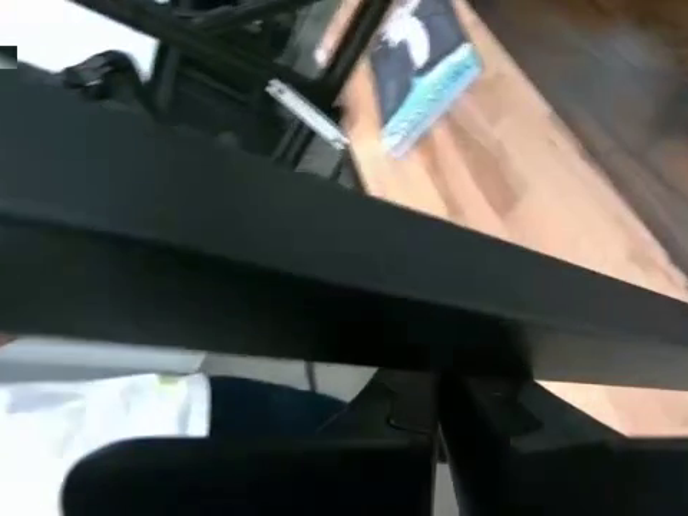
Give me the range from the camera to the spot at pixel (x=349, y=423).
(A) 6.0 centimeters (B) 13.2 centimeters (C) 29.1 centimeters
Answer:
A
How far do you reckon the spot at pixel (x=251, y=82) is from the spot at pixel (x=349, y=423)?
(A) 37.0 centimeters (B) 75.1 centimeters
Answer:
B
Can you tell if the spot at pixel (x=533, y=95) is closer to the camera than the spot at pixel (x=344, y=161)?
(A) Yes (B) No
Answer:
A
